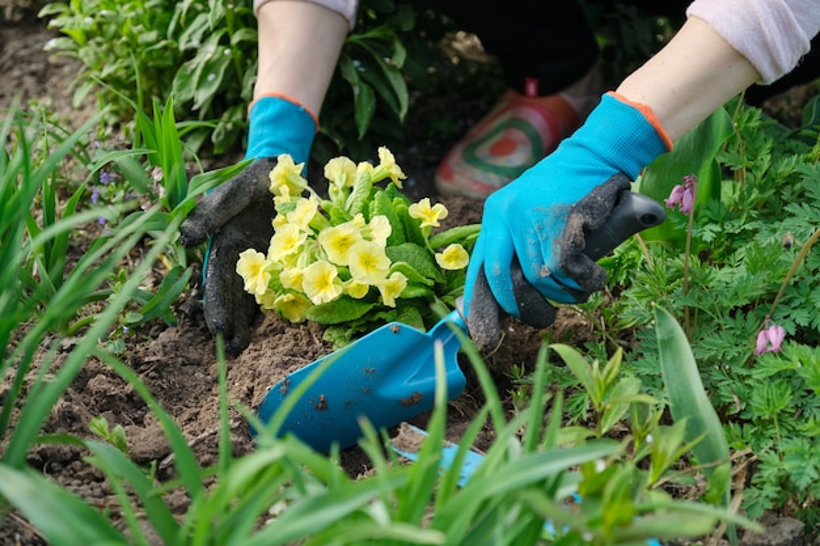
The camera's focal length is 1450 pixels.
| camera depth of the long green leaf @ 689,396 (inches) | 33.3 |
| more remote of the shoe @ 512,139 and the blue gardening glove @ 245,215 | shoe |
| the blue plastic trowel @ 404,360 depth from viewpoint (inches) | 37.9 |
